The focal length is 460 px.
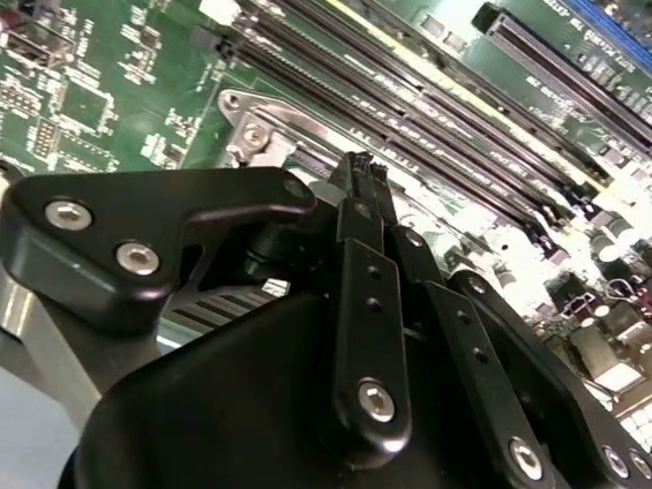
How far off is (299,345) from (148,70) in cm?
12.2

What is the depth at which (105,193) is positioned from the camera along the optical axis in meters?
0.082

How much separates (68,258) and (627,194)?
7.70 inches

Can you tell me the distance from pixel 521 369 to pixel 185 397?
7.9 centimetres

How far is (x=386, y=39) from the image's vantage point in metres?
0.148

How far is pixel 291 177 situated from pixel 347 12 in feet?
0.200

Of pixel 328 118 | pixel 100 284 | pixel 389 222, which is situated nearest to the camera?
pixel 100 284

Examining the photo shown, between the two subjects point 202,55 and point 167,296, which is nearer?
point 167,296

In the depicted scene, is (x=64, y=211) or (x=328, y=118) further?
(x=328, y=118)

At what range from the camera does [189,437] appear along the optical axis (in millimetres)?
57

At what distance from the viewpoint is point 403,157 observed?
6.74 inches

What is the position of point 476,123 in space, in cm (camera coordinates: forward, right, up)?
(16.3, 5.3, 4.3)

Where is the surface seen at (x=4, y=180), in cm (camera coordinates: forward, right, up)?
(17.3, -12.3, 2.5)

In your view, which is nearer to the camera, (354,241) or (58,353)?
(58,353)

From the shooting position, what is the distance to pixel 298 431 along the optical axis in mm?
65

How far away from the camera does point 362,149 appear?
170 mm

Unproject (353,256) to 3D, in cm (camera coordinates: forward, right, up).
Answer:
(9.8, 0.6, -0.3)

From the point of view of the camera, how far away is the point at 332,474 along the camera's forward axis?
0.062 metres

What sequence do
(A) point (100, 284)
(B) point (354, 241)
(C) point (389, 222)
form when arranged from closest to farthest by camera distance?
1. (A) point (100, 284)
2. (B) point (354, 241)
3. (C) point (389, 222)

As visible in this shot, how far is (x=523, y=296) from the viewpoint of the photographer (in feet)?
0.693

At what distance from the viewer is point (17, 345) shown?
7.9 cm

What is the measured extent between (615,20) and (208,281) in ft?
0.432

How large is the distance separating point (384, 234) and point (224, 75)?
0.080 meters
